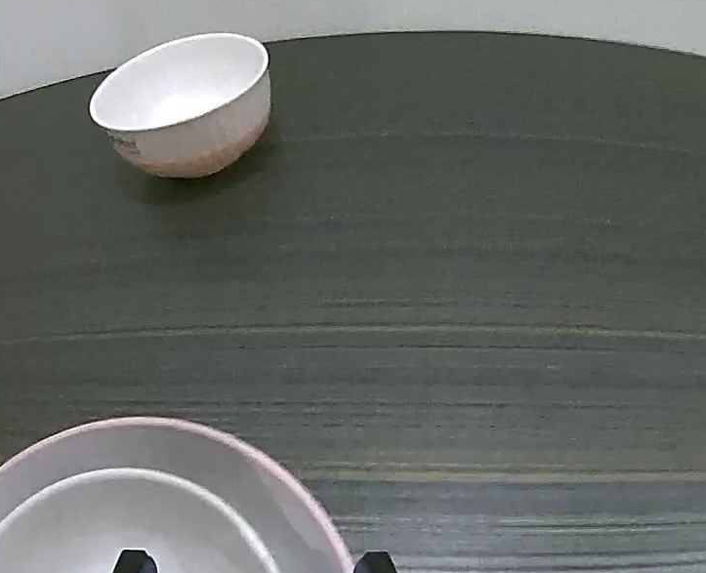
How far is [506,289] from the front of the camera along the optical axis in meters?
0.297

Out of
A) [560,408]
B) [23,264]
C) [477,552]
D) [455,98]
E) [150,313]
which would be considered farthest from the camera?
[455,98]

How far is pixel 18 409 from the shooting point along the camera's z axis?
27.6 cm

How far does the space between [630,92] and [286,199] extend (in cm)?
28.0

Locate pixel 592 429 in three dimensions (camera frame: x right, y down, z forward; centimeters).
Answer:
(10.7, 5.7, 24.5)

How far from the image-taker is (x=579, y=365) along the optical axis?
0.266 m

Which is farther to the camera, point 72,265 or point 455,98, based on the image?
point 455,98

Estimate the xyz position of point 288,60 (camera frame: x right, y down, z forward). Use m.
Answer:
(-0.046, -0.187, 0.467)

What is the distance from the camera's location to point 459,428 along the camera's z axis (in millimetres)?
250

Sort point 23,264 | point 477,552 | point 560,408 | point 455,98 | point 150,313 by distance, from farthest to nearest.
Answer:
point 455,98
point 23,264
point 150,313
point 560,408
point 477,552

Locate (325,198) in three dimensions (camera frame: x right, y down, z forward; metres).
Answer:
(-0.015, -0.051, 0.349)

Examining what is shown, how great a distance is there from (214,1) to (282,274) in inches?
11.54

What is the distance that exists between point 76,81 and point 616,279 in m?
0.487

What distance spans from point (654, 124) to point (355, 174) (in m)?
0.224

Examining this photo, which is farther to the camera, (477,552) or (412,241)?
(412,241)

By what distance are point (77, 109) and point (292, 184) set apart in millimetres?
245

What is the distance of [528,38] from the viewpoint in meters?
0.467

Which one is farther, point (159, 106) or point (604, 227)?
point (159, 106)

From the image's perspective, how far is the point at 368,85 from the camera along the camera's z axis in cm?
42.8

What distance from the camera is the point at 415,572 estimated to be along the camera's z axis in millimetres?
209

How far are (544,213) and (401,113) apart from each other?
12.5 cm

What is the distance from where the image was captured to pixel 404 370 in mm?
270

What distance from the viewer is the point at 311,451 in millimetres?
247
